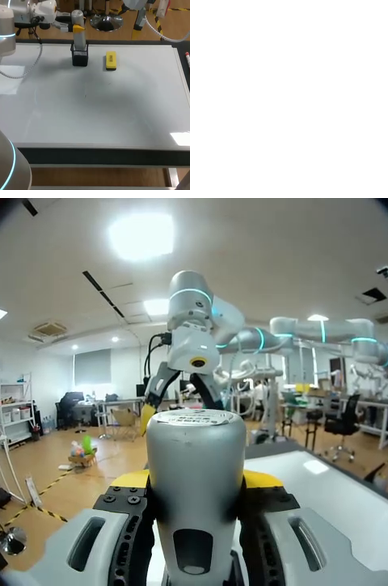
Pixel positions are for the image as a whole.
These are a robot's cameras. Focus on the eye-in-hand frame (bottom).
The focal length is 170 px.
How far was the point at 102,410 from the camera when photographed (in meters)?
4.568

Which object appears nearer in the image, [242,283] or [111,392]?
[242,283]

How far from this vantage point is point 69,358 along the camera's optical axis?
4610 millimetres

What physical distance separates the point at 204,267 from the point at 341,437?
380.8cm

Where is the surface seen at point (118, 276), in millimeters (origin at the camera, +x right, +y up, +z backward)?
(-1060, 1608, -1815)

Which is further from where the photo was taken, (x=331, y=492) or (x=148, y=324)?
(x=148, y=324)

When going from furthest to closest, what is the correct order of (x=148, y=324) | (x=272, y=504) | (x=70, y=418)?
1. (x=70, y=418)
2. (x=148, y=324)
3. (x=272, y=504)

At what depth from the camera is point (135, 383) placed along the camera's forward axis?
493.6 cm

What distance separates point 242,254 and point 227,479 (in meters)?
2.322

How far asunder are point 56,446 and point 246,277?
15.238 feet

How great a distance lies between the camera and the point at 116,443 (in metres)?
3.139

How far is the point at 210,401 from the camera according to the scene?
329 mm

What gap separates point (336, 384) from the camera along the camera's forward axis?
12.409 feet

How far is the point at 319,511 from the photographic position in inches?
9.18

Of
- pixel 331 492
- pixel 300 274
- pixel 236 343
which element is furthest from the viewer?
pixel 300 274

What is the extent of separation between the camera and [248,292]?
2.480 metres

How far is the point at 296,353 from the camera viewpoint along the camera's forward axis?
433.1cm

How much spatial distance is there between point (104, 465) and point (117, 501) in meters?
2.601

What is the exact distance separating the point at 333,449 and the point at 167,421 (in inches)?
119.52

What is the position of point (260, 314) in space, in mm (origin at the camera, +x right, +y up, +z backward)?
(1499, 1776, -3413)

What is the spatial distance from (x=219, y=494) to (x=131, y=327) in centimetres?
420.1

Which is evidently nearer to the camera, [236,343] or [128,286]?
[236,343]

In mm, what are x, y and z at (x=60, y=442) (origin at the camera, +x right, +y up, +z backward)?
(-3041, -1100, -2874)
